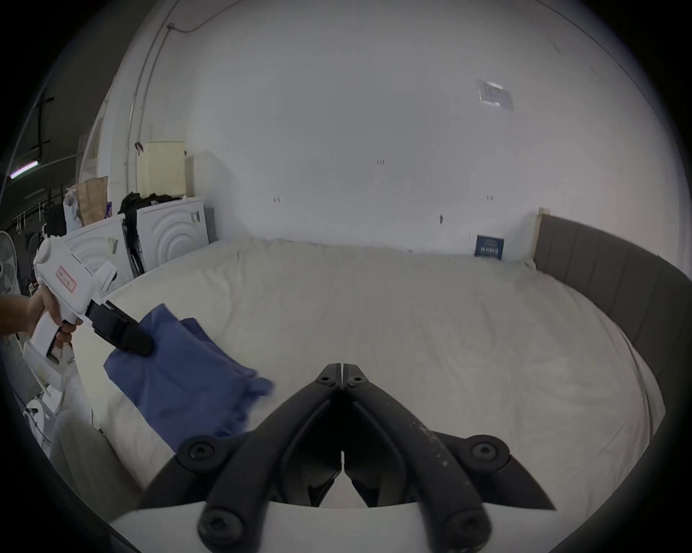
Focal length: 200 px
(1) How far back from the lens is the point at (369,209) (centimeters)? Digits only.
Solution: 106.3
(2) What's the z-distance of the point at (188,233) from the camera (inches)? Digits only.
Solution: 43.4
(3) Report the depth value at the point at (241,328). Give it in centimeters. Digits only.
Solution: 41.0
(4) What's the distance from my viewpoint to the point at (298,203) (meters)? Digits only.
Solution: 1.147
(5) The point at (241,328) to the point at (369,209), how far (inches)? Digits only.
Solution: 34.9
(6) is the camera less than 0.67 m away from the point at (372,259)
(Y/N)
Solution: N
